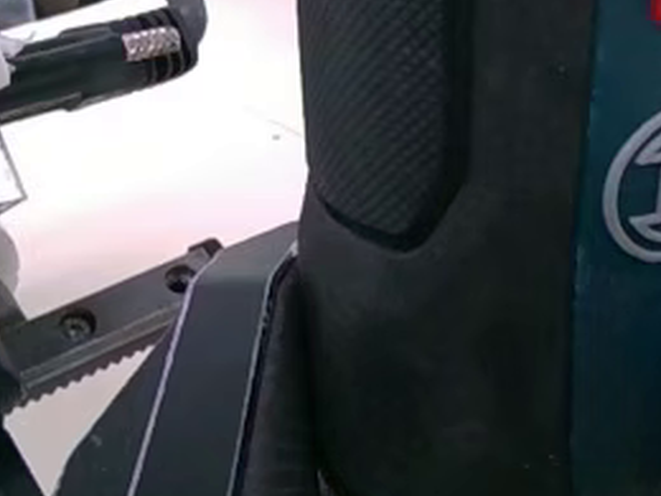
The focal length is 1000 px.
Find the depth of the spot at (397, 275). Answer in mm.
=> 70
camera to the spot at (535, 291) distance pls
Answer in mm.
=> 66
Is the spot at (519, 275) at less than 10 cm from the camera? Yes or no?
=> Yes
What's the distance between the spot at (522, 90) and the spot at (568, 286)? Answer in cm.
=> 1.4
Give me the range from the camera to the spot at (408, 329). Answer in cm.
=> 7.1
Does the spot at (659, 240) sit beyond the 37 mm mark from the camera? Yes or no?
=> Yes
